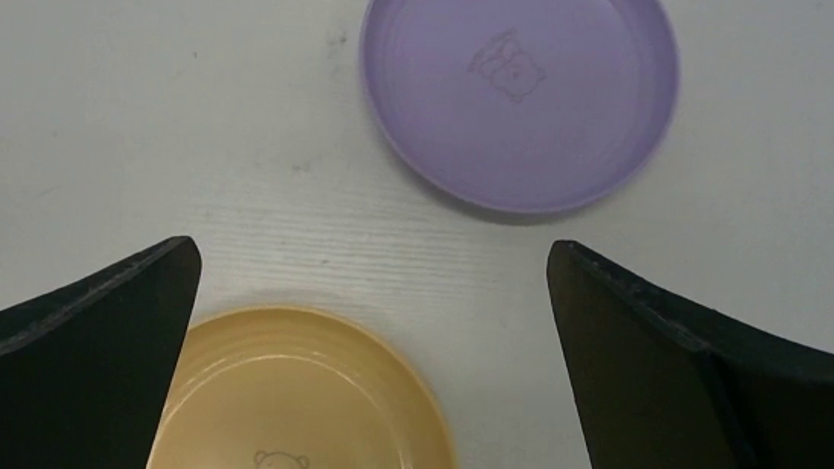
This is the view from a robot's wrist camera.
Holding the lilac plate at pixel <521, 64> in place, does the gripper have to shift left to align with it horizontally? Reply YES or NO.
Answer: NO
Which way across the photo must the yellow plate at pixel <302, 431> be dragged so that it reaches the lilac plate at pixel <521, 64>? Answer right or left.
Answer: Right
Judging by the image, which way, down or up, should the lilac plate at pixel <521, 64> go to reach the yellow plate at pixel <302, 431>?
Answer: Down
